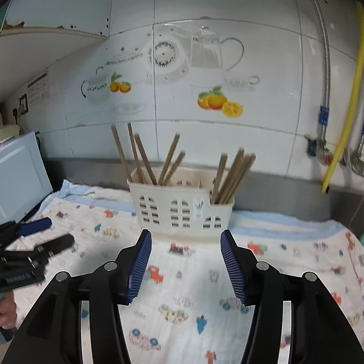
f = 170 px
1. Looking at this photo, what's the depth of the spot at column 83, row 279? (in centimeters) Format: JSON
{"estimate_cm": 6.5}
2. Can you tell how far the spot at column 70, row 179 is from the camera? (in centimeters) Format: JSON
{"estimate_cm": 53.8}
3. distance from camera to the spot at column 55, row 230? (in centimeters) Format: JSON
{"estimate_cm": 37.1}
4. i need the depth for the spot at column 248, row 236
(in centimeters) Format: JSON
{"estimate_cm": 36.2}
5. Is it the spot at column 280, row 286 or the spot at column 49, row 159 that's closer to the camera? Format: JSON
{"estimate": "spot at column 280, row 286"}
